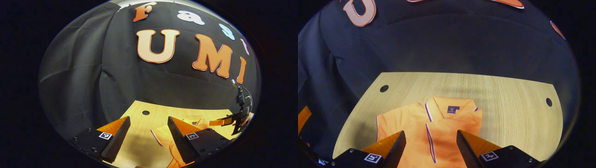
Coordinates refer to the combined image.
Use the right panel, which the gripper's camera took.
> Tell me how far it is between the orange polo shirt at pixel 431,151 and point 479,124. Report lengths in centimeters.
I get 16.9 cm.
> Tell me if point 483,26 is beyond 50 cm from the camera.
No.
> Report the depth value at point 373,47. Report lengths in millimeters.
That's 393 mm.
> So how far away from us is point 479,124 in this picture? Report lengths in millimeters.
It's 280 mm away.
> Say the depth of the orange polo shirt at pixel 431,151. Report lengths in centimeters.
Maybe 21.7 cm.
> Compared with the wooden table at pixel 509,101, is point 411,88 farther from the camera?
Yes.
